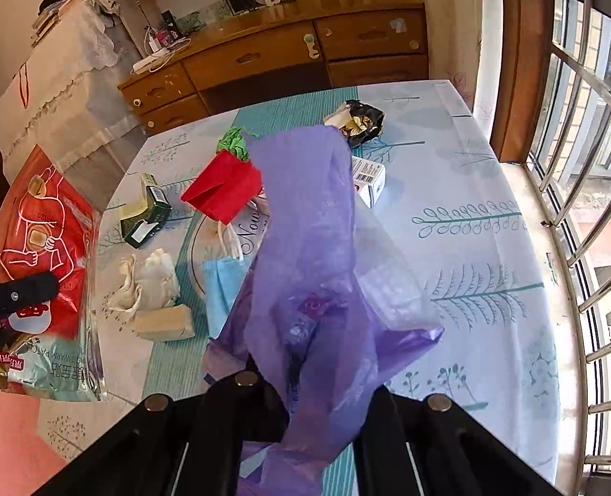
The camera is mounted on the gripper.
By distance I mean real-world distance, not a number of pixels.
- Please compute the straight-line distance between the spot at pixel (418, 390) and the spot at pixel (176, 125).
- 130.9 centimetres
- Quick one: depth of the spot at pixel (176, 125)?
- 112.2 centimetres
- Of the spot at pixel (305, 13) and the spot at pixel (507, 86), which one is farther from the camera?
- The spot at pixel (305, 13)
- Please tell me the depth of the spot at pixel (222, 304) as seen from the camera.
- 27.2 centimetres
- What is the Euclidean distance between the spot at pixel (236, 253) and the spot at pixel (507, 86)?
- 76.4 centimetres
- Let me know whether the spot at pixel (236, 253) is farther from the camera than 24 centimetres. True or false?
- True
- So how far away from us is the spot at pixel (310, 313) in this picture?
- 8.4 centimetres
